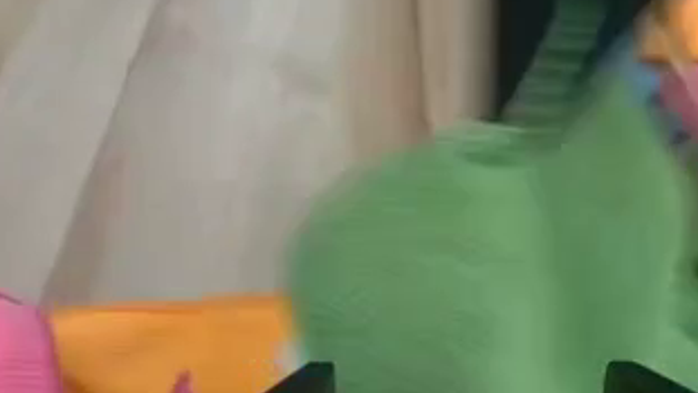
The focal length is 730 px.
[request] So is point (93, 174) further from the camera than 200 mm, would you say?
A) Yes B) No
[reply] A)
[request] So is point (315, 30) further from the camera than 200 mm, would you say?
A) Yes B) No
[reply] A)
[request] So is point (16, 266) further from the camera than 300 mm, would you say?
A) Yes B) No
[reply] B)
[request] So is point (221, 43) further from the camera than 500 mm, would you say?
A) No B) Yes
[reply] A)
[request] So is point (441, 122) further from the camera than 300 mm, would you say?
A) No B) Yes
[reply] B)
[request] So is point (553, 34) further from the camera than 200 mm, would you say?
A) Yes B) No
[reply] B)
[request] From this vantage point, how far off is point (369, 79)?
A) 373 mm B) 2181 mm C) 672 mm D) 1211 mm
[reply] A)
